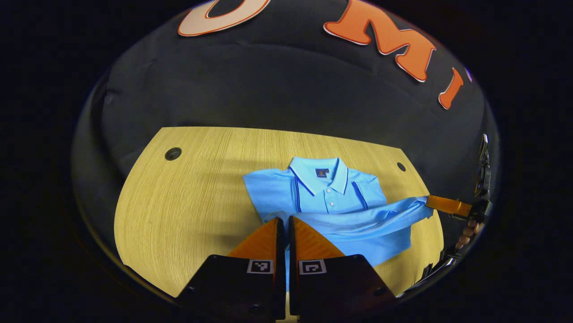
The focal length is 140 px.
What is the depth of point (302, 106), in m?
0.395
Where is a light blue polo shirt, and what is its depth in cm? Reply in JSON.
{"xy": [317, 187], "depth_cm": 33.6}
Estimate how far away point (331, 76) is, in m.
0.305
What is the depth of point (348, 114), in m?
0.411
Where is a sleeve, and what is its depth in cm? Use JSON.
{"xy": [267, 182], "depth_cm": 33.1}
